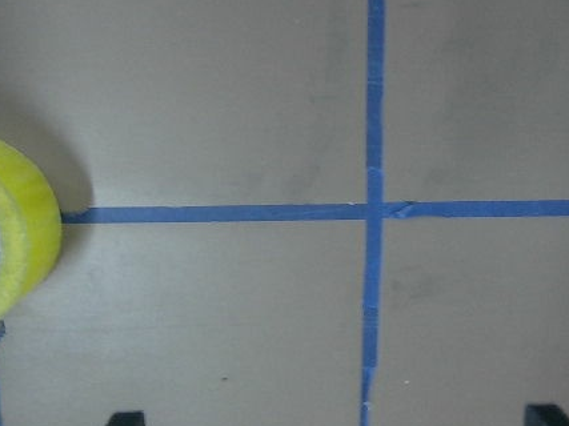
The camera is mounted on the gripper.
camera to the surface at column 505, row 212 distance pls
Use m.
Its depth is about 0.375 meters.
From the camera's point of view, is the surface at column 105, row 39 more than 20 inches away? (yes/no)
no
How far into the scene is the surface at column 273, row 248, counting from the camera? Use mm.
I'd say 382 millimeters.
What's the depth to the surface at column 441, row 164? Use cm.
I'd say 36.9 centimeters.
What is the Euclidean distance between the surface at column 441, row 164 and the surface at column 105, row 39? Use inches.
Somewhere around 8.3 inches.
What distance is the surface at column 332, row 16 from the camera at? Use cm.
About 35.1 centimeters.
